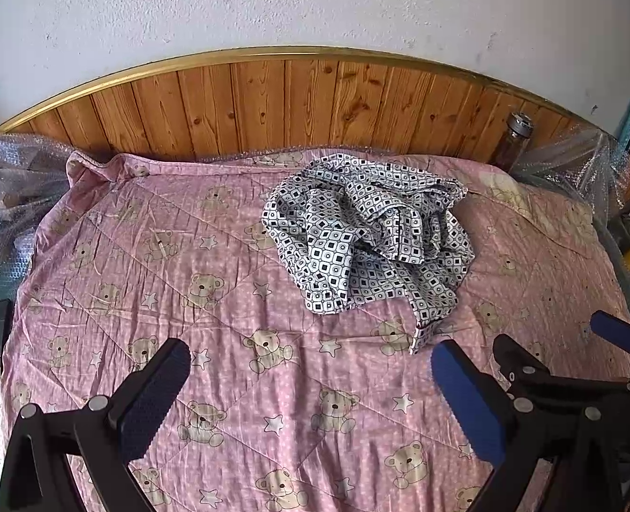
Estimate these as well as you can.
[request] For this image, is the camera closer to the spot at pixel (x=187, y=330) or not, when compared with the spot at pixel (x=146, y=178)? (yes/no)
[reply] yes
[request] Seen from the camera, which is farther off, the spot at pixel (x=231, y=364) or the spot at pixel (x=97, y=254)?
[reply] the spot at pixel (x=97, y=254)
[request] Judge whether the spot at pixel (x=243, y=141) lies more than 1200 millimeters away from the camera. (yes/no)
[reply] no
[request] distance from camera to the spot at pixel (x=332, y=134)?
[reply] ~517 millimeters
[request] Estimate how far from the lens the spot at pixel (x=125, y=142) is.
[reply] ~431 millimeters
